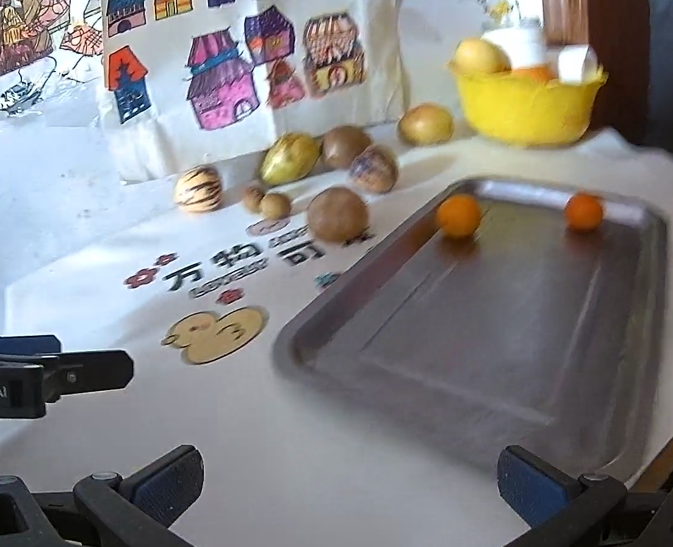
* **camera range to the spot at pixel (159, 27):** 40.7 cm.
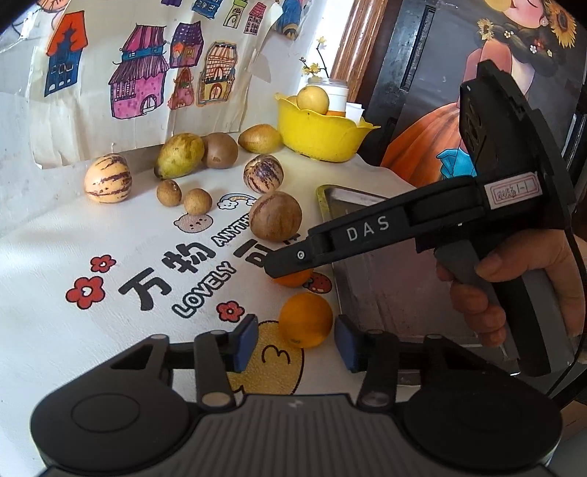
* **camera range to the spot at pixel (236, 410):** 5.4 cm.
